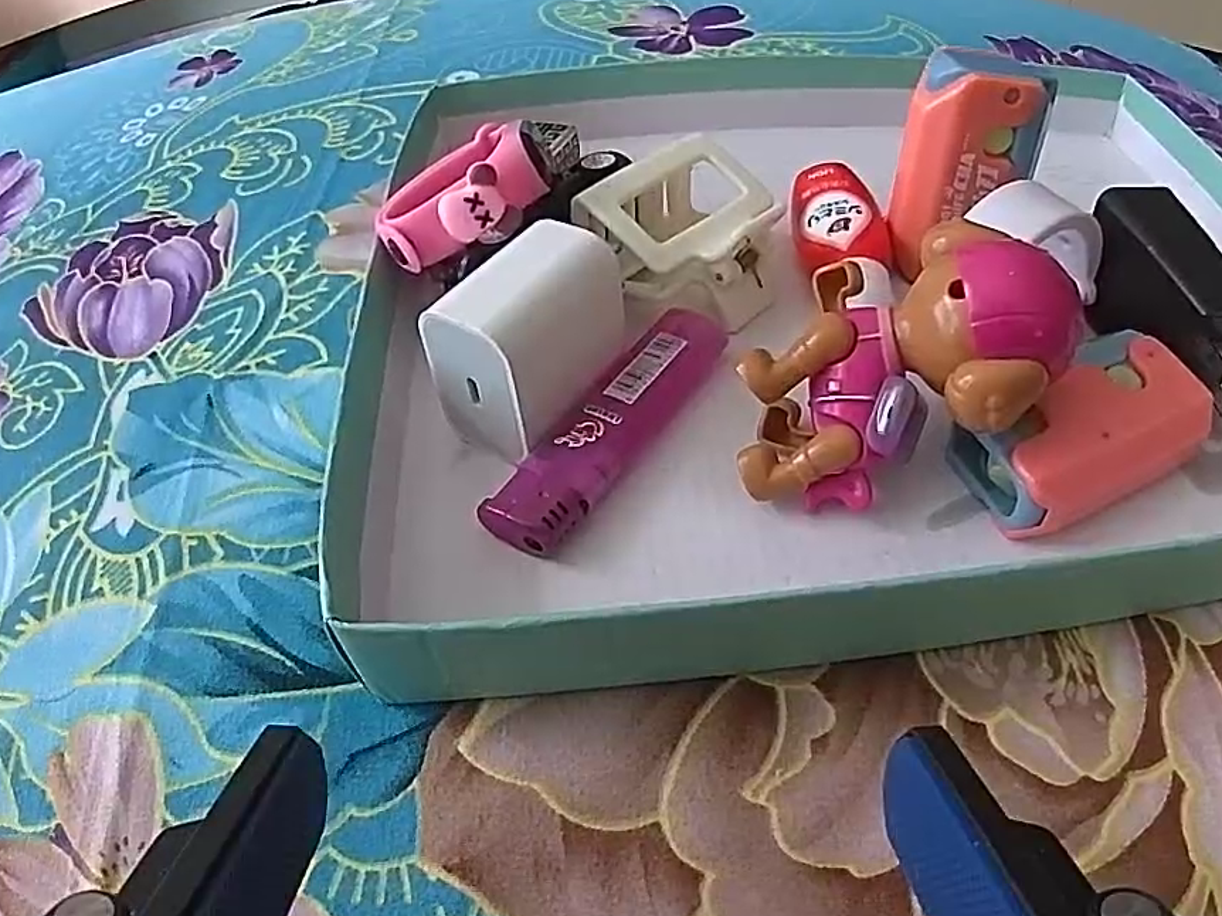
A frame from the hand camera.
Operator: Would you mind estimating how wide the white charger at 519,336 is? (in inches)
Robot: 1.5 inches
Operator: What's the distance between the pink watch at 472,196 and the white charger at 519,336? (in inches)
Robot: 1.8 inches
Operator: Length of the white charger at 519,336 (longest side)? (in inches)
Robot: 2.1 inches
